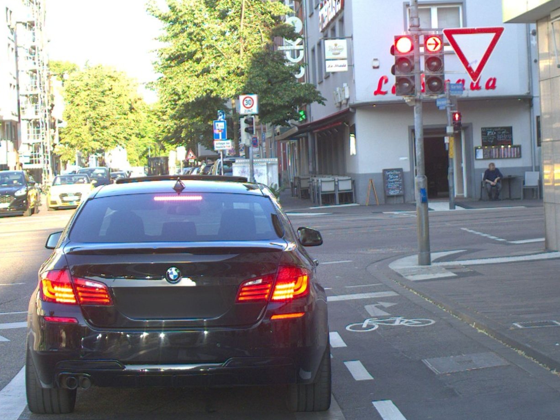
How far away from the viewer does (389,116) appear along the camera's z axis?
50.2 metres

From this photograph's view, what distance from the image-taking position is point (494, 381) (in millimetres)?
10747

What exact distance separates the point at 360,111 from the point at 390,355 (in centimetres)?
3892

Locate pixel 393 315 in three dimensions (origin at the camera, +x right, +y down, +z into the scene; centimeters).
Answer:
(111, 102, 1536)

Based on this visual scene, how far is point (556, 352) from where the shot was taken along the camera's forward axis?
445 inches

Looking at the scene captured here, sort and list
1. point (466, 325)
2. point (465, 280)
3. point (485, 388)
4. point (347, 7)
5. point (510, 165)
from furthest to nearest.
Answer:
point (347, 7)
point (510, 165)
point (465, 280)
point (466, 325)
point (485, 388)

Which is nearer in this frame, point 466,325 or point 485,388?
point 485,388

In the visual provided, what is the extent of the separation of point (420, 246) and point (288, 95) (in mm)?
27581

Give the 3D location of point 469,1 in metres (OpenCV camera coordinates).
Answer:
(6.06, -6.64, 50.22)

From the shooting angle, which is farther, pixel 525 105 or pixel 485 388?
pixel 525 105

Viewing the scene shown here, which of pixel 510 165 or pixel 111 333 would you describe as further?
pixel 510 165

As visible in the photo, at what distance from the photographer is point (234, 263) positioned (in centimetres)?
894

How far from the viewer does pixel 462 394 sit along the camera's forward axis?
1028 cm

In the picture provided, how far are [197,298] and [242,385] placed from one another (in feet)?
1.81

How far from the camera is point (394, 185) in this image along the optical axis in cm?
5023

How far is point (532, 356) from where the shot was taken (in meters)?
11.7

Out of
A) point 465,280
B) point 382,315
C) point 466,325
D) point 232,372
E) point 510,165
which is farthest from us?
point 510,165

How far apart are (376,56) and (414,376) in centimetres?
3936

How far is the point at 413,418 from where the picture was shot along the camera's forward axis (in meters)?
9.50

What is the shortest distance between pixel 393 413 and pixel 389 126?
1604 inches

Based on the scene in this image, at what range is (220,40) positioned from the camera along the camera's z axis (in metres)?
53.4

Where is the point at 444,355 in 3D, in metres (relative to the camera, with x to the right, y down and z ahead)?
(1.28, 1.12, 12.22)

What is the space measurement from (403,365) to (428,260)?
10867mm
